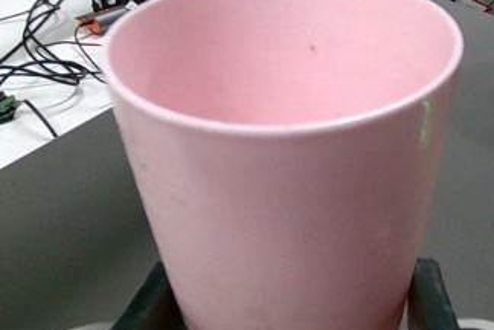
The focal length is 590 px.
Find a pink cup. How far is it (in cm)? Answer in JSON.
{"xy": [284, 100], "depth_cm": 16.1}
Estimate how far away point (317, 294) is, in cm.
11.1
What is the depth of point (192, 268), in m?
0.112
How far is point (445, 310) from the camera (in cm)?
12.8
